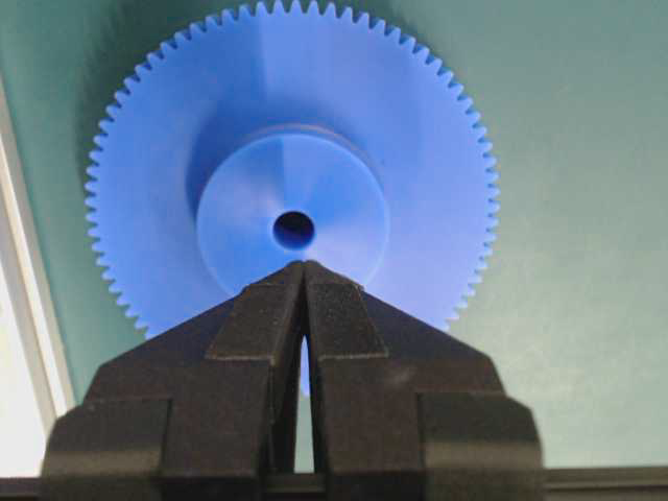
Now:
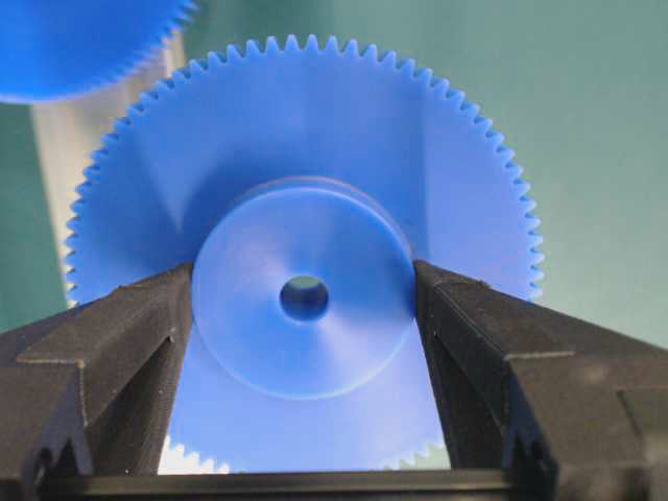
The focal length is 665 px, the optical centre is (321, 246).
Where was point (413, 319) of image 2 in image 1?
moved
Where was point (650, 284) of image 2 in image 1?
[659, 302]
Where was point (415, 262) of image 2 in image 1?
moved
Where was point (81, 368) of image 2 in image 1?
on the gripper
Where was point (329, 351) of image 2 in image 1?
out of view
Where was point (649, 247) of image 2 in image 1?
[661, 253]
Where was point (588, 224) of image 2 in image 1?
[578, 222]
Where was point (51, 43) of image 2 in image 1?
out of view
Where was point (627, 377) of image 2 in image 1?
on the gripper
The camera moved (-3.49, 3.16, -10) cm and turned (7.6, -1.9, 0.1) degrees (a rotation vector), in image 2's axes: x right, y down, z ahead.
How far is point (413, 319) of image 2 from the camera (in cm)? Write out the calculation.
Match in image 1: it moved, so can't triangulate
Estimated depth ≈ 16.1 cm
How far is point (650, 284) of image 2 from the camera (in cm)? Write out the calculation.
Match in image 1: (659, 302)
Lens distortion: small
Corrected for the turn = (659, 302) rotated by (-7.6, 1.9, -0.1) degrees = (695, 394)
Disparity in y = 394 − 284 = 110 px
Pixels from centre = 394 − 246 = 148 px
Depth = (focal length × move down − pixels from centre × move ahead) / disparity = (665 × 3.16 − 148 × (-10)) / 110 = (2101.4 − (-1480)) / 110 = 3581.4 / 110 = 32.6 cm
